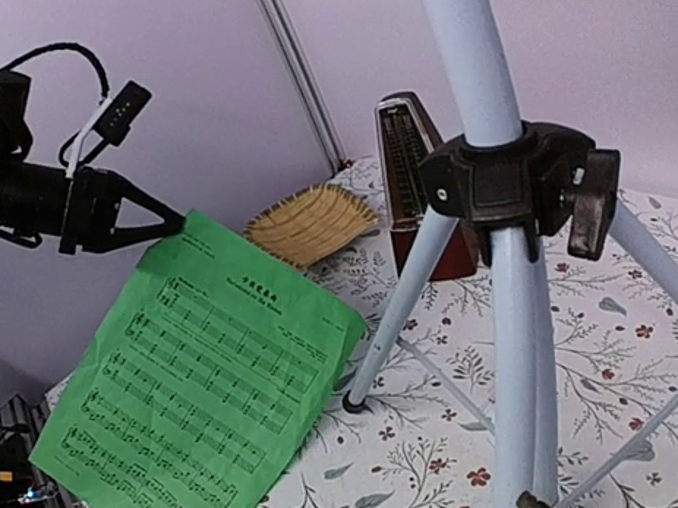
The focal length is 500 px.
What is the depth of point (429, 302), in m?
0.52
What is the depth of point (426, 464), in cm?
36.6
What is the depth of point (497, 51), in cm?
12.4
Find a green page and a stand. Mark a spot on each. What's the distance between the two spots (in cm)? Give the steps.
Green page: at (202, 381), depth ~ 42.9 cm
Stand: at (516, 179), depth ~ 12.9 cm
Difference in the image plane ~ 18.3 cm
Depth difference = 42.9 - 12.9 = 30.0 cm
Straight-line distance = sqrt(difference in the image plane**2 + depth difference**2) = sqrt(18.3**2 + 30.0**2) = 35.1 cm
